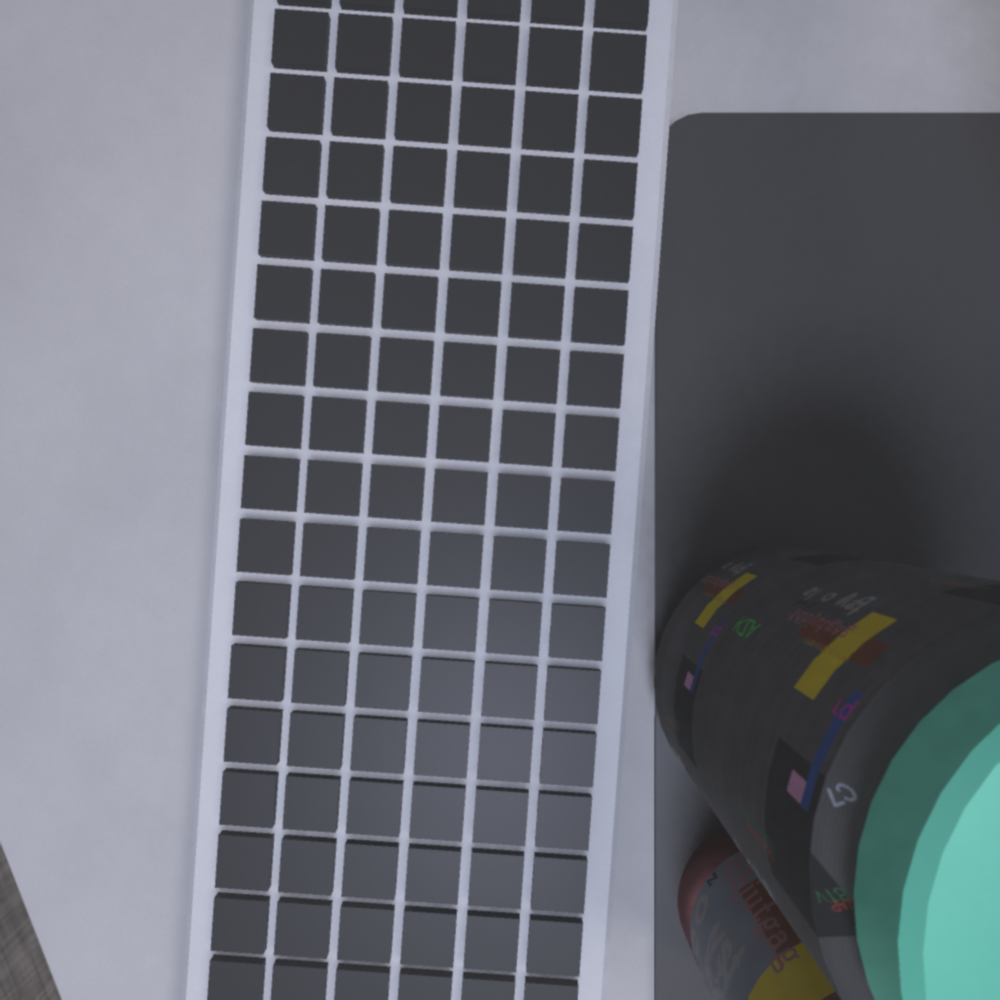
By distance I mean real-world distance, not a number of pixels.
[INFO] point (x=475, y=479) / point (x=489, y=473) distance: 5 mm
[INFO] measured distance point (x=584, y=177) to point (x=63, y=186): 167 mm
[INFO] point (x=446, y=972) depth estimate: 208 mm
[INFO] point (x=906, y=210) depth (from camera): 219 mm
[INFO] point (x=584, y=177) range from camera: 204 mm
[INFO] depth of point (x=63, y=186): 221 mm
